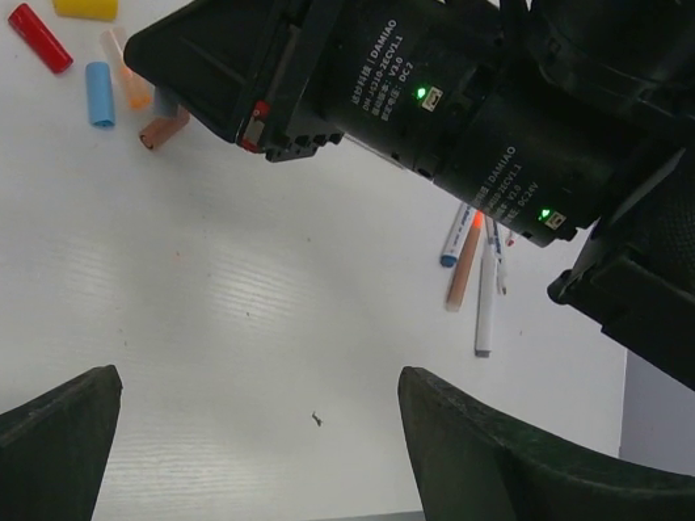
How far does the blue cap @ (x=99, y=79) sit from the gripper fingertips? Round it. Tell me briefly.
Answer: 0.20 m in a straight line.
Hey, is the white pen @ (x=451, y=252) within 0.2 m of your fingertips right now?
Answer: No.
